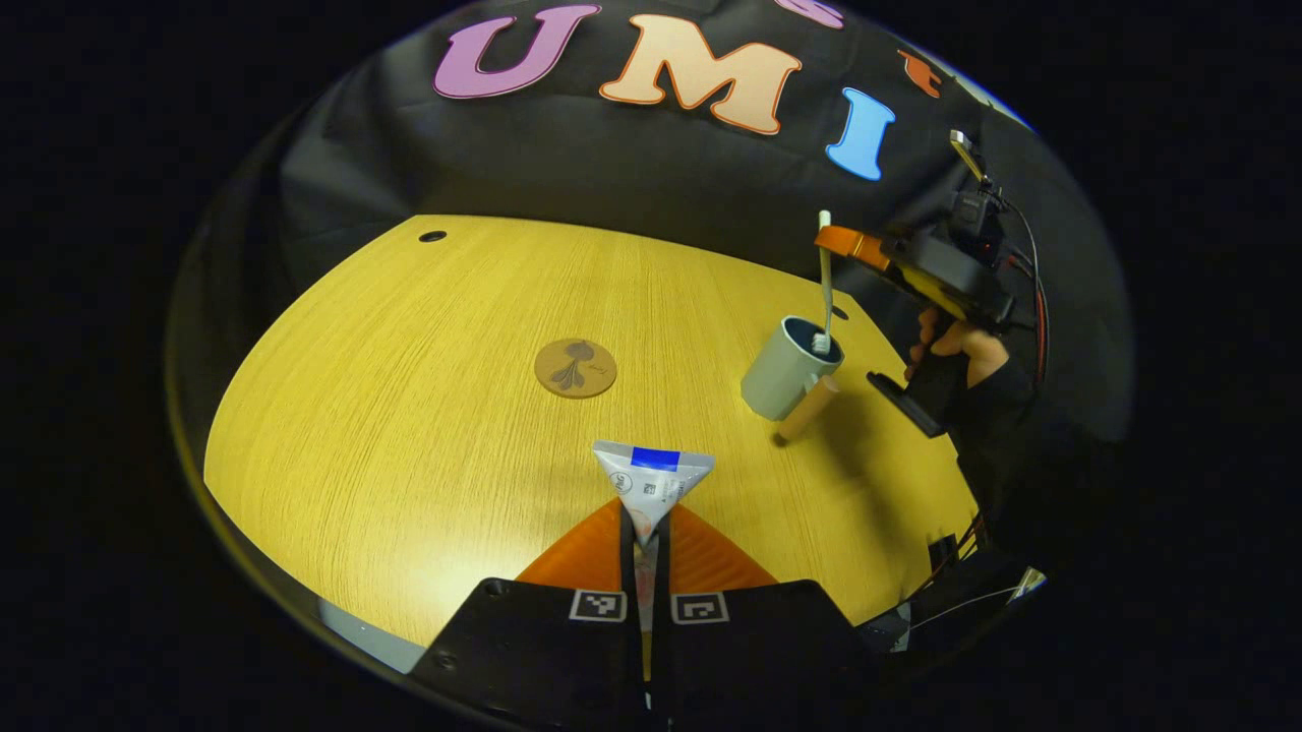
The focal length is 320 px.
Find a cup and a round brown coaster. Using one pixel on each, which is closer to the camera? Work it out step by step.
Cup: pixel (788, 368), depth ≈ 27.4 cm
Round brown coaster: pixel (575, 367), depth ≈ 30.2 cm
Comparison: 27.4 < 30.2
Closer: cup
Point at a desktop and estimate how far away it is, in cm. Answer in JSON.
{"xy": [406, 407], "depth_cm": 22.4}
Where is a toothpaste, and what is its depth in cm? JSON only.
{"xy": [651, 480], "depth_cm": 12.8}
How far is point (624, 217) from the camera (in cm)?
58.3
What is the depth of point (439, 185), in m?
0.446
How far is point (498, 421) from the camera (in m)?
0.244
